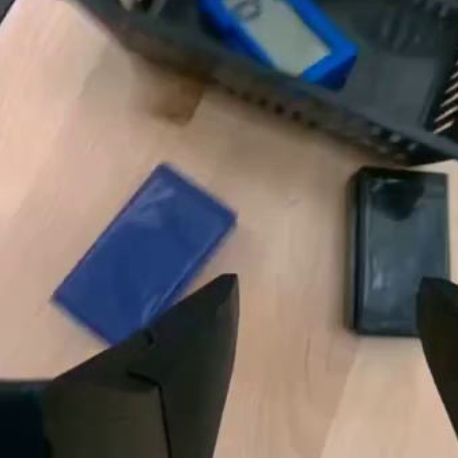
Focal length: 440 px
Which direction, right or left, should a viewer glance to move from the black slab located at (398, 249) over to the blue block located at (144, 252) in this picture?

left

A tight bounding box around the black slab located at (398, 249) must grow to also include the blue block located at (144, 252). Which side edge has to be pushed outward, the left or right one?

left

